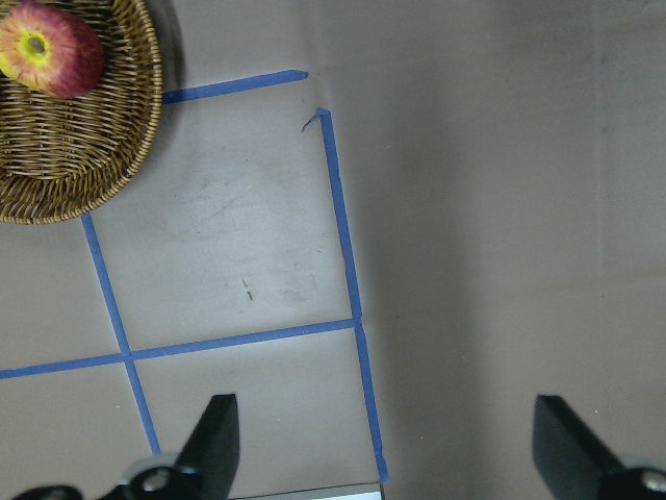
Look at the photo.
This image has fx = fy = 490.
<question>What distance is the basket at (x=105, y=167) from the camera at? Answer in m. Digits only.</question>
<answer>0.435</answer>
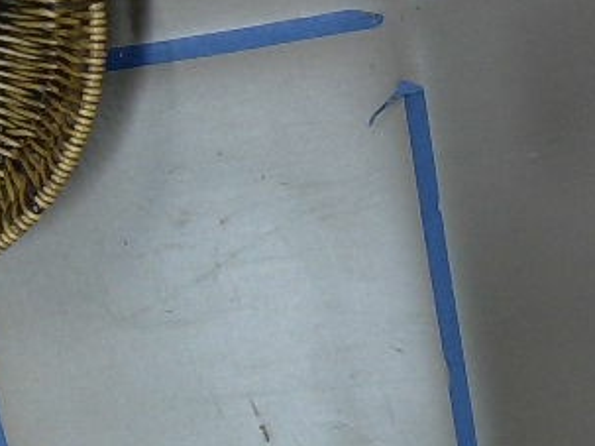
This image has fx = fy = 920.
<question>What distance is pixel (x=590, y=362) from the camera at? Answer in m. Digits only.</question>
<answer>0.441</answer>
